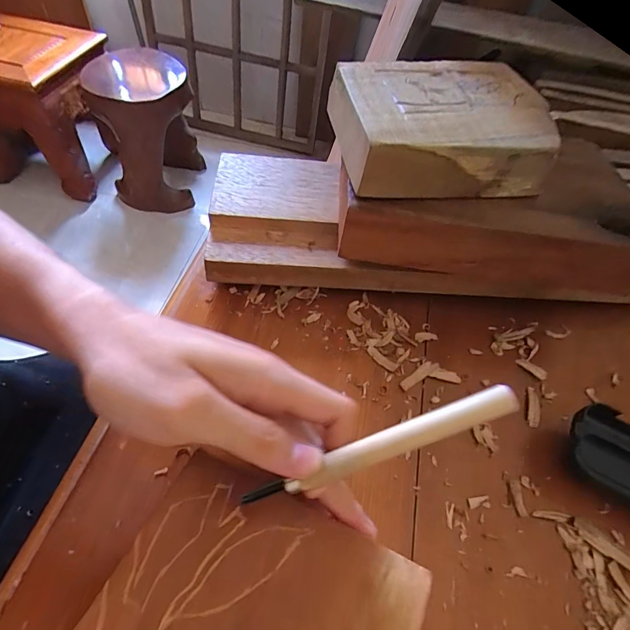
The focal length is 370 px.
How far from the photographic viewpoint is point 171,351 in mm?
157

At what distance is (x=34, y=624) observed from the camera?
0.587ft

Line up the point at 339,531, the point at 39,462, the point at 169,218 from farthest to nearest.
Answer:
the point at 169,218 > the point at 39,462 > the point at 339,531

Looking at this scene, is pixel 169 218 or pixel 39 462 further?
pixel 169 218

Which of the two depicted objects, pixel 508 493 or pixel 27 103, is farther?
pixel 27 103

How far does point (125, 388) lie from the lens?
149mm

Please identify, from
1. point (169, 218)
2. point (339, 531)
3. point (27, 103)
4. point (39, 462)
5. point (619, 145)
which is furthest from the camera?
point (169, 218)

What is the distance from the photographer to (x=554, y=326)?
30.8 centimetres

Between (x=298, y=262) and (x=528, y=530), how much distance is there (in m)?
0.230

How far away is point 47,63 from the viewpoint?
3.705 feet

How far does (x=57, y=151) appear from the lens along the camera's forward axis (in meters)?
1.172

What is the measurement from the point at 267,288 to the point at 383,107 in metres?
0.155

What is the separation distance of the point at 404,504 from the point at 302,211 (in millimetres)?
223

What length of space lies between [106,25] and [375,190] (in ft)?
5.663

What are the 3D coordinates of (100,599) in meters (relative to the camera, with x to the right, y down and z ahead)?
(-0.094, 0.125, 0.163)

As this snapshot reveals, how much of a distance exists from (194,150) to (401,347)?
1432mm

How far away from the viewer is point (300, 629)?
0.157 meters

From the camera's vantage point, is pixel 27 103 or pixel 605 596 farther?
pixel 27 103

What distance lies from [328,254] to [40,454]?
0.295 metres

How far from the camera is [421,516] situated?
0.225 meters

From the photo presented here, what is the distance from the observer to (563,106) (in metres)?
0.744

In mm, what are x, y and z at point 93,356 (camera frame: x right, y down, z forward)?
(-95, 18, 160)

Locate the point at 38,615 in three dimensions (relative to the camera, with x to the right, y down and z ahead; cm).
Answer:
(-13.4, 14.6, 18.1)
